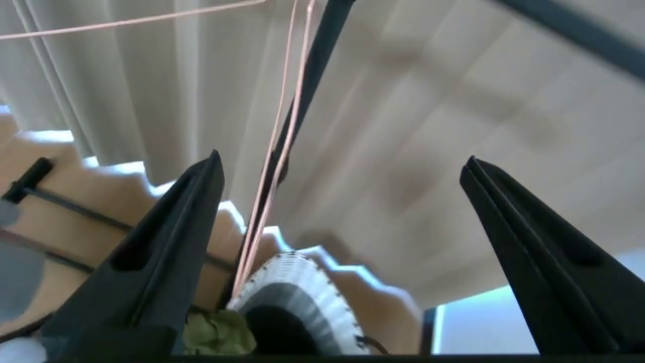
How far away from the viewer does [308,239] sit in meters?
1.195

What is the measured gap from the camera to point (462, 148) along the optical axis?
73.2cm

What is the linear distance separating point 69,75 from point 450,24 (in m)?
0.817

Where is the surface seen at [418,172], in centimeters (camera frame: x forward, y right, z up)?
(81.7, 24.9, 1.7)

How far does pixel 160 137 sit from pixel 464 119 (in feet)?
2.487

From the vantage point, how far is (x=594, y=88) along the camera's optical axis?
561mm

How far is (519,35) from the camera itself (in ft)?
1.682

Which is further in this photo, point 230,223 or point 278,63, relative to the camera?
point 230,223

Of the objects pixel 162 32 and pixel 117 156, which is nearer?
pixel 162 32

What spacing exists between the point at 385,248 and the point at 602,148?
0.691m

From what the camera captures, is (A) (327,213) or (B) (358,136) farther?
(A) (327,213)

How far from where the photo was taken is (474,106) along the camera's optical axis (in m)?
0.637

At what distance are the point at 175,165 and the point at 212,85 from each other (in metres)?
0.424

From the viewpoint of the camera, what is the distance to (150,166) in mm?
1002

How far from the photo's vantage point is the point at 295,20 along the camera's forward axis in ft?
1.812

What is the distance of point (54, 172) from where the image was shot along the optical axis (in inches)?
41.46

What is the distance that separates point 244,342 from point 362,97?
51.3 centimetres

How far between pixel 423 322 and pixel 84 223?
119.8 cm

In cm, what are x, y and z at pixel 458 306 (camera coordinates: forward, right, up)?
(103.8, 44.4, -40.2)

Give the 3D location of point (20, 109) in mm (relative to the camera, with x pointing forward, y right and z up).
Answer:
(904, -826, 194)

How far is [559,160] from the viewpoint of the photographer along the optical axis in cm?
71.5
